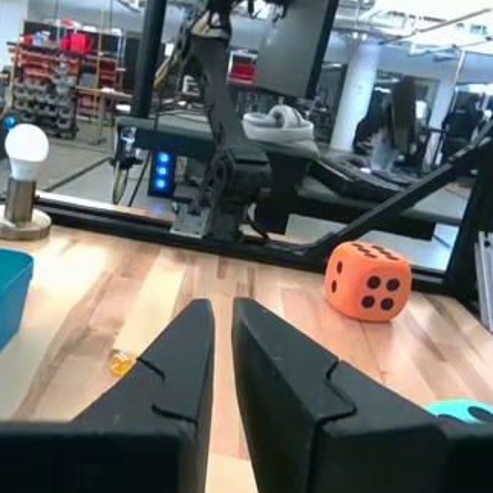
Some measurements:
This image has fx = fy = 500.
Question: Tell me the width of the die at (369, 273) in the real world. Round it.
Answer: 10 cm

